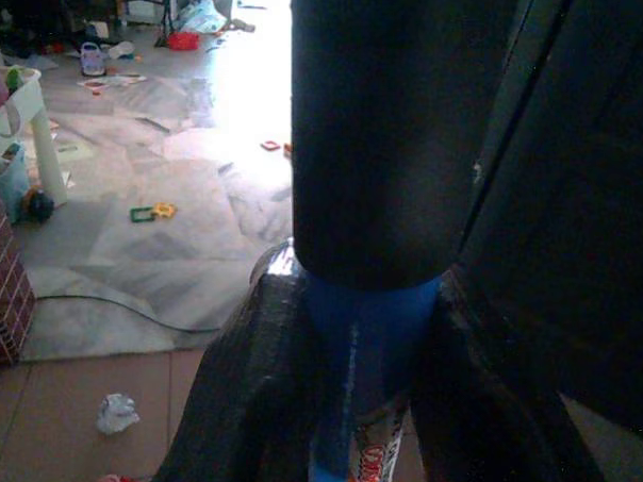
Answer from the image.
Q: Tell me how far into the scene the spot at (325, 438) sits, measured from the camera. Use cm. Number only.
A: 8.7
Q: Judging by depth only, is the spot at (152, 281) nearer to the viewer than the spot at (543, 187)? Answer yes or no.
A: no
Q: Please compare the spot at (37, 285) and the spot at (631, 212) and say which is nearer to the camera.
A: spot at (631, 212)
